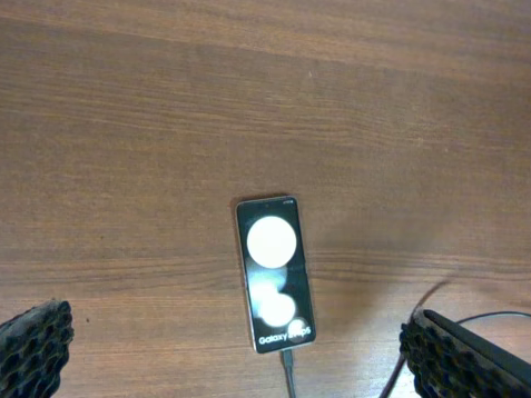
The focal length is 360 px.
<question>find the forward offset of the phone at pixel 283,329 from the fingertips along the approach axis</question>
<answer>0.221 m along the approach axis.</answer>
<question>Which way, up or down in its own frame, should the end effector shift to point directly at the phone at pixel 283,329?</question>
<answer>Move the gripper down.</answer>
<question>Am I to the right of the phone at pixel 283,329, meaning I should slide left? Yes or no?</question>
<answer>No.</answer>
